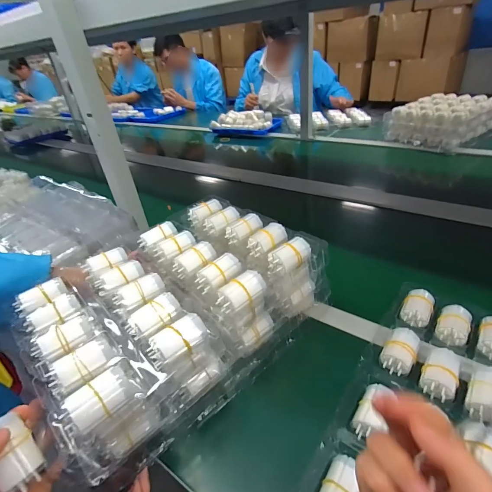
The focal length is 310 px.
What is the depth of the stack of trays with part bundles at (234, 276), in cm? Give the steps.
Opposite edges: (189, 207), (275, 333)
Actual size ≈ 25.3 cm
Apparent size = √((275 - 189)² + (333 - 207)²) = 153 px
Distance from the camera = focal length × actual size / apparent size = 310 × 25.3 / 153 = 51.3 cm
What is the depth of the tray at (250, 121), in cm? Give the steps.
Opposite edges: (209, 123), (282, 121)
Actual size ≈ 34.6 cm
Apparent size = √((282 - 209)² + (123 - 121)²) = 73 px
Distance from the camera = focal length × actual size / apparent size = 310 × 34.6 / 73 = 146.9 cm
